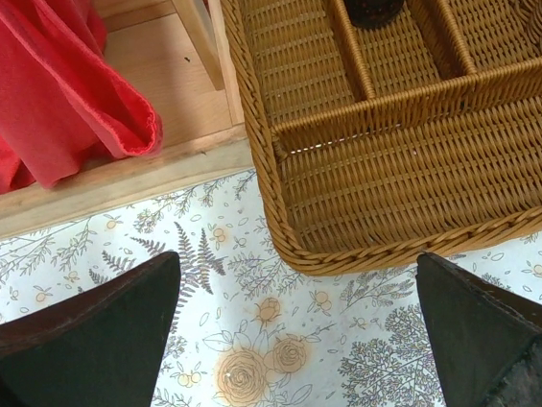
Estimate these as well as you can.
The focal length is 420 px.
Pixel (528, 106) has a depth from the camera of 14.1 inches.
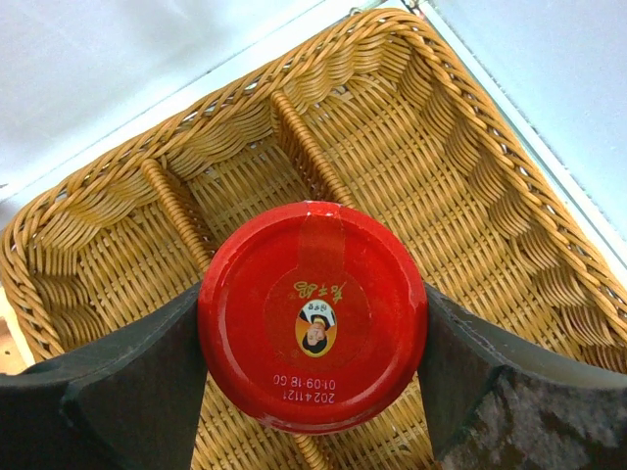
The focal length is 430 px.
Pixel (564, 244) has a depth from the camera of 9.4 inches.
